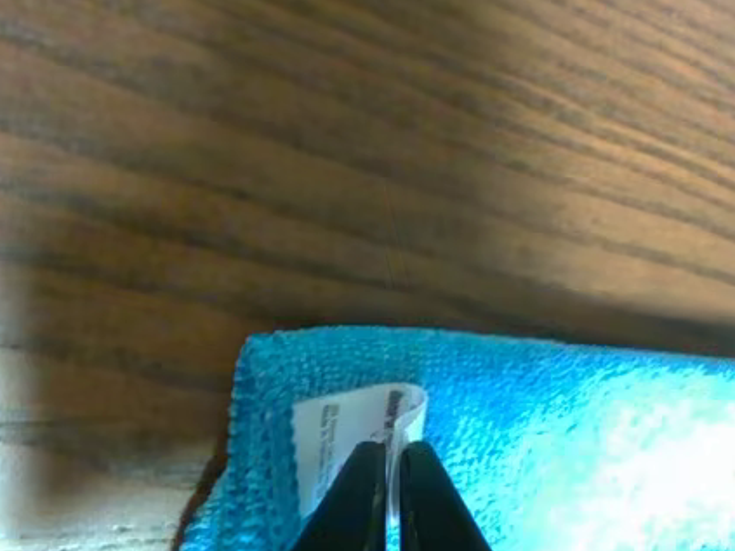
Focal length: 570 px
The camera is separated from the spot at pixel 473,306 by 0.126 m.
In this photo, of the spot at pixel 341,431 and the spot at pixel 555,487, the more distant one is the spot at pixel 555,487.
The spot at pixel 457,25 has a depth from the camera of 0.117 m.
